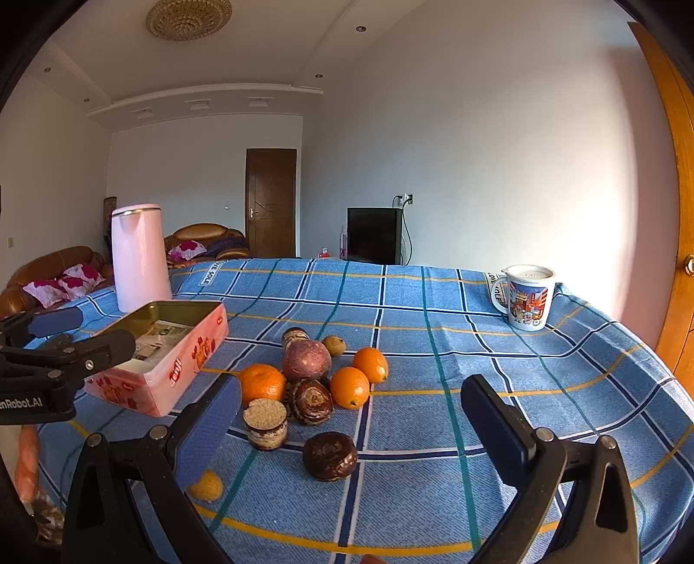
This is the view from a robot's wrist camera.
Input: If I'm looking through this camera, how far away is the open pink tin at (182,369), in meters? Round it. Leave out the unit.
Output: 0.23
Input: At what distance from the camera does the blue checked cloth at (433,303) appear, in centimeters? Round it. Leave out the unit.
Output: 47
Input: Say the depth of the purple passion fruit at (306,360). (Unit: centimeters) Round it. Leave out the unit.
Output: 24
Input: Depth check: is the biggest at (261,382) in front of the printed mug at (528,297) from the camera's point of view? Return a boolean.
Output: true
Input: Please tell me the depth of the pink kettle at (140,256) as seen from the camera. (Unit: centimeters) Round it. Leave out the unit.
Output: 40
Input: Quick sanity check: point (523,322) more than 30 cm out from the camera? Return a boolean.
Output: true
